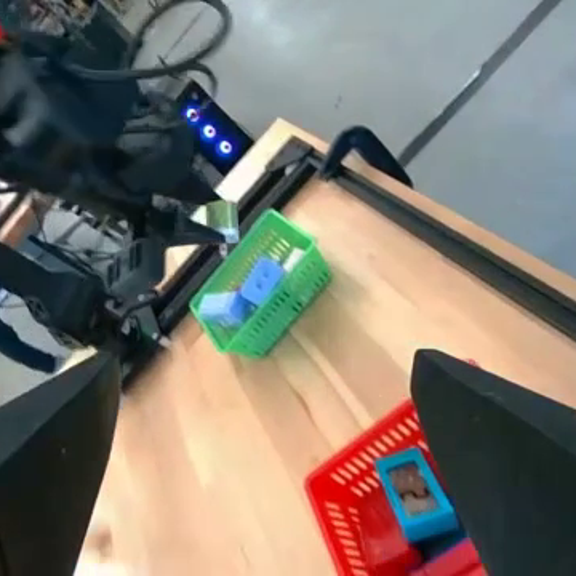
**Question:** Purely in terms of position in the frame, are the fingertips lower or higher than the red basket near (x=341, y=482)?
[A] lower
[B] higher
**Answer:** B

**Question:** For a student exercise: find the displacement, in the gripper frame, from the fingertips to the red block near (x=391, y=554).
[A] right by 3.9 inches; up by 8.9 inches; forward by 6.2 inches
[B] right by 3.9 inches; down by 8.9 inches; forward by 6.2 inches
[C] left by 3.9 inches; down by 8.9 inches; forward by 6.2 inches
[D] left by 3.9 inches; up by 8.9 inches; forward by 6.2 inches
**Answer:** B

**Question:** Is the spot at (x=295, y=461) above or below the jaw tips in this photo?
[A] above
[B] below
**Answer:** B

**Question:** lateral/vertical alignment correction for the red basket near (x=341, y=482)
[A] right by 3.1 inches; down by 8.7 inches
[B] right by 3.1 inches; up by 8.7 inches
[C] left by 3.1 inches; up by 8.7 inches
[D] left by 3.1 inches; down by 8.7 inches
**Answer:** A

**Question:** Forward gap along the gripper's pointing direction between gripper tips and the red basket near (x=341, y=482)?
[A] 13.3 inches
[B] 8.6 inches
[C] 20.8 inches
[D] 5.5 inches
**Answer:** B

